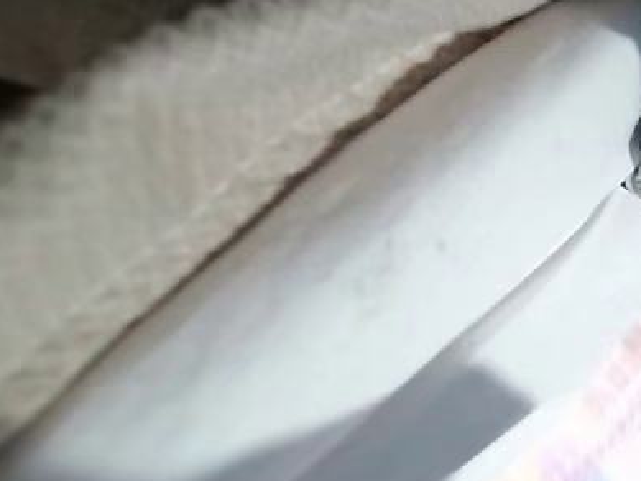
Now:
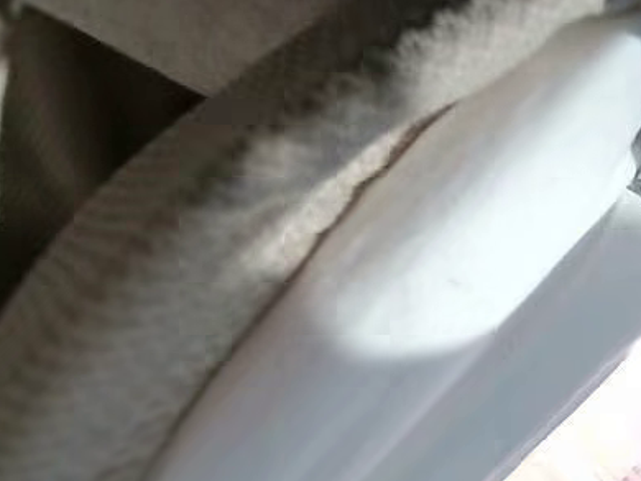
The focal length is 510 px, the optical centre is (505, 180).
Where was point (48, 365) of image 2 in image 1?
moved
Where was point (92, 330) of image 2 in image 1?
moved
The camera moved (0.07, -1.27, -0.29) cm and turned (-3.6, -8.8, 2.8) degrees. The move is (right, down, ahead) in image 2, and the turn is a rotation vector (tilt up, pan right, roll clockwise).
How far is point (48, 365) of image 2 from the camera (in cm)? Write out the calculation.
Same point in image 1: it moved, so can't triangulate
Depth ≈ 6.1 cm
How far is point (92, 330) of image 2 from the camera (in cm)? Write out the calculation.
Same point in image 1: it moved, so can't triangulate
Depth ≈ 6.1 cm
